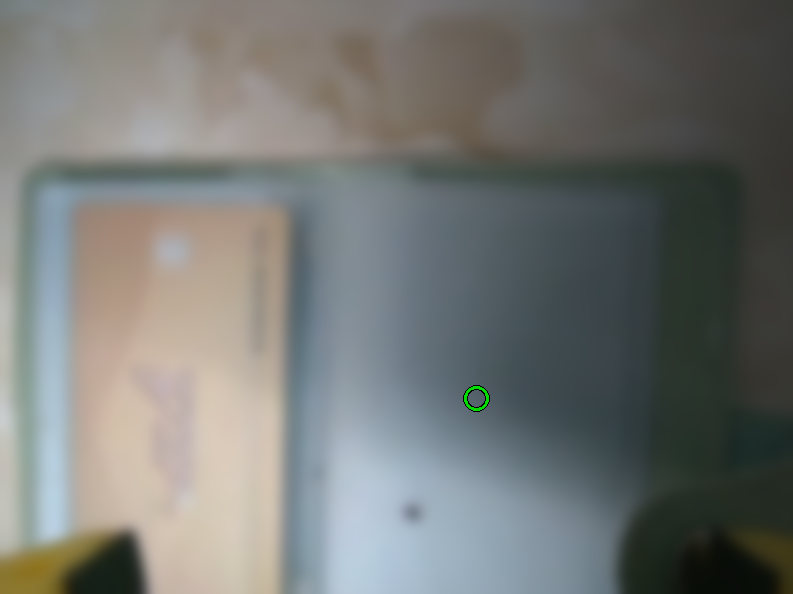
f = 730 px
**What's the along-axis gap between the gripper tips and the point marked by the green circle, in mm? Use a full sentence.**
The forward distance from the fingertips along the tool axis to the point marked by the green circle is 42 mm.

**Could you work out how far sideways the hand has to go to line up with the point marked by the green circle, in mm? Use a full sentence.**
In the left-right direction, the point marked by the green circle is displaced from the claw by 10 mm right.

